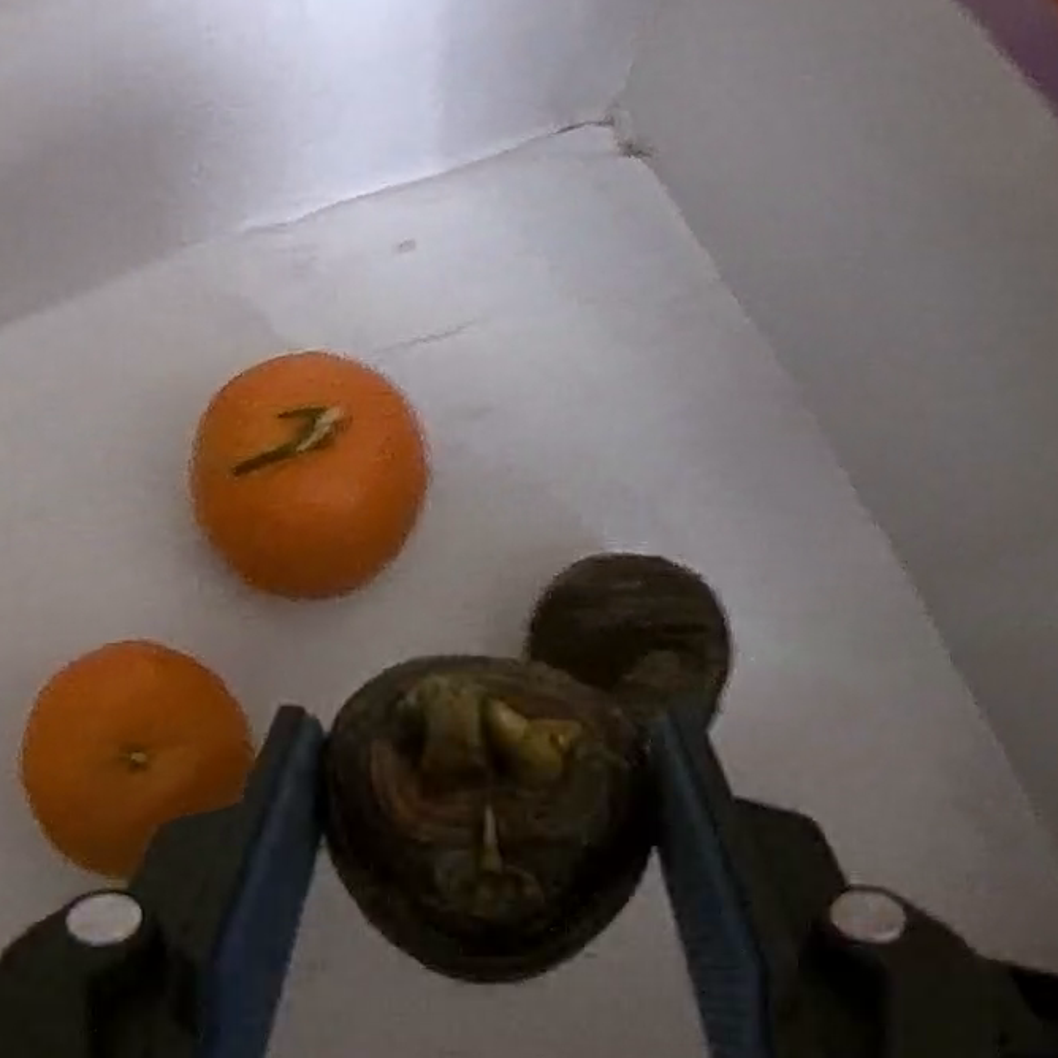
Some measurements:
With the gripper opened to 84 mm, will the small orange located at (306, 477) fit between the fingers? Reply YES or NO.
YES

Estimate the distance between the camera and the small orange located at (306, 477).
165 mm

